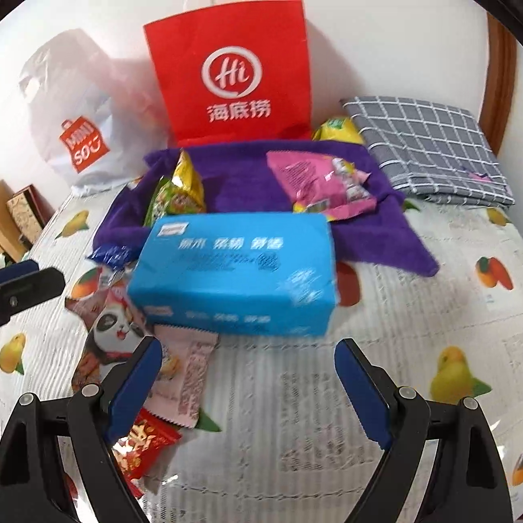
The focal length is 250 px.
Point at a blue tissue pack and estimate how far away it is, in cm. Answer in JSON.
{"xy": [237, 273], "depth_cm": 16.6}
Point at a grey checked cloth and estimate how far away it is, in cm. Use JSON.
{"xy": [434, 153], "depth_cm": 29.3}
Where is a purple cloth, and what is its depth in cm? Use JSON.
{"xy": [239, 182], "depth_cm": 33.3}
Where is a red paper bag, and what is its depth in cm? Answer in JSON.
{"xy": [233, 69], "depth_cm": 25.9}
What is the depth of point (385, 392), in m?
0.068
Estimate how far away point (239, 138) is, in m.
0.355
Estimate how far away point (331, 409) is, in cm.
15.4
